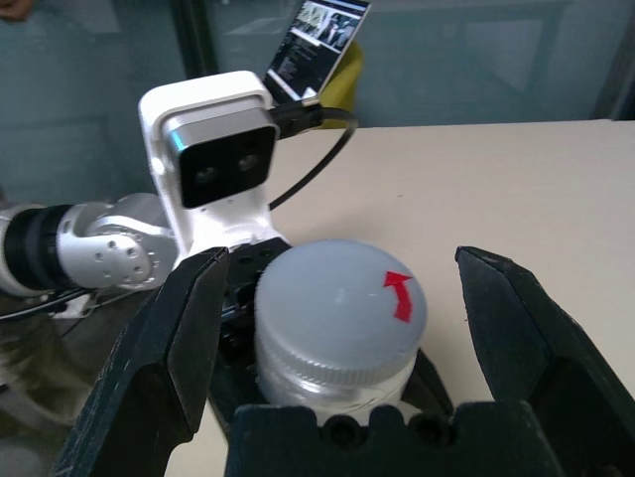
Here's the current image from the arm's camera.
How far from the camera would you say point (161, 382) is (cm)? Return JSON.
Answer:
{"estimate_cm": 7.9}
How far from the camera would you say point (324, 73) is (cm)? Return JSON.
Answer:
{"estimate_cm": 51.6}
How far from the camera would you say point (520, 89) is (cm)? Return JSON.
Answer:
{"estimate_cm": 91.2}
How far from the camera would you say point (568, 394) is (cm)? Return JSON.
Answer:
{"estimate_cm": 7.5}
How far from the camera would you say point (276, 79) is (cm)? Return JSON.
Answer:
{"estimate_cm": 63.3}
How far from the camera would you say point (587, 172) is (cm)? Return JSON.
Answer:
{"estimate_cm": 48.9}
